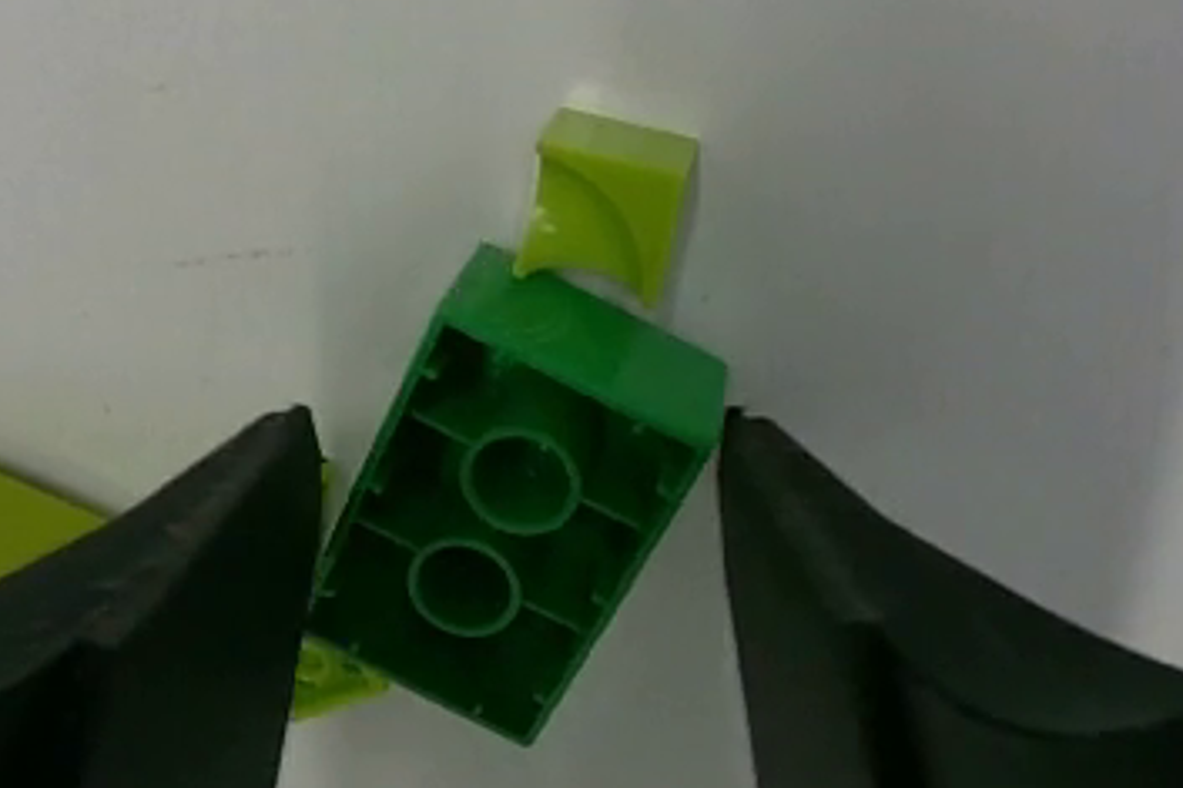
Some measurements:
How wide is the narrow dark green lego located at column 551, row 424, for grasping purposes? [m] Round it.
0.03 meters.

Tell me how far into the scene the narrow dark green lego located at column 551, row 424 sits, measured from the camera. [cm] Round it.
13 centimeters.

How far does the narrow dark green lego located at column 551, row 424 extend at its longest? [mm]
50 millimeters.

